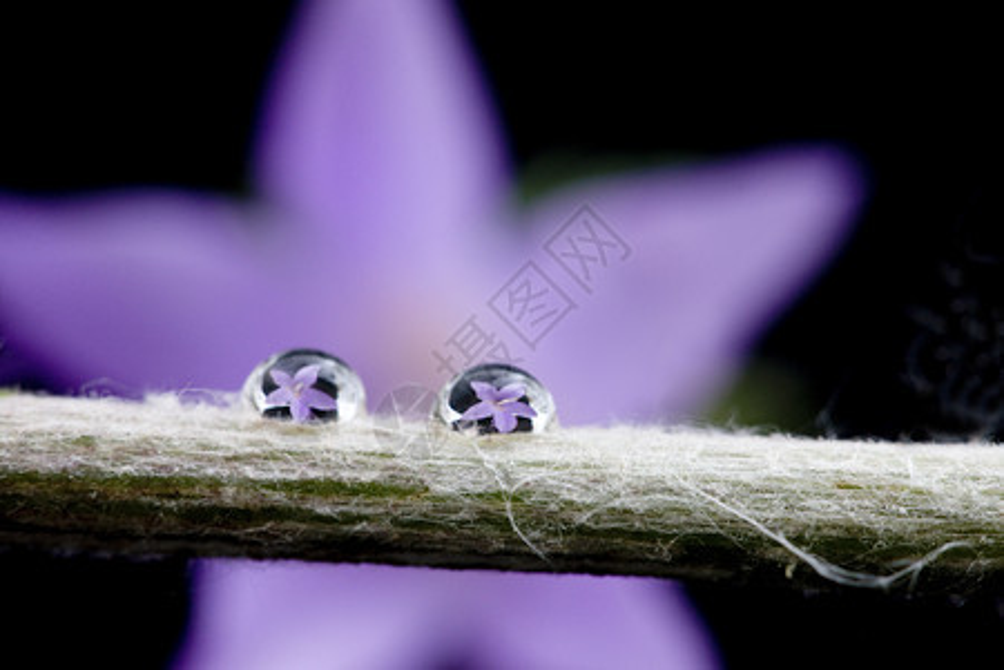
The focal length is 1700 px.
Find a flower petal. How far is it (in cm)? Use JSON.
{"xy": [683, 275], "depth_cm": 4.6}
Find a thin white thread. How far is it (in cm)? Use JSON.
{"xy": [828, 566], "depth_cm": 3.2}
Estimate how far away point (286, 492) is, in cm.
3.2
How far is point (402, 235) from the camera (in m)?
0.05
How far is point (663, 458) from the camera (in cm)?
3.2
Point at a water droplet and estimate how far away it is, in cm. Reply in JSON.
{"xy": [496, 400], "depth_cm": 3.3}
